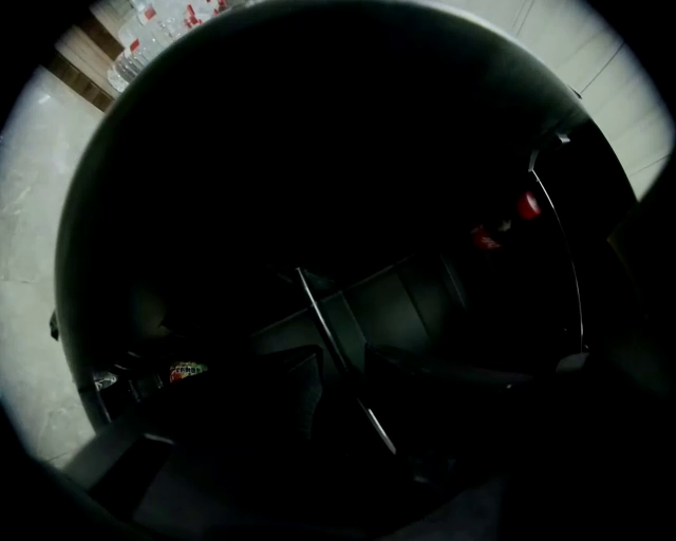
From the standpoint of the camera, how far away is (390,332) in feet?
0.95

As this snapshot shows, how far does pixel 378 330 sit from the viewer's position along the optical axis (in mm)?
291
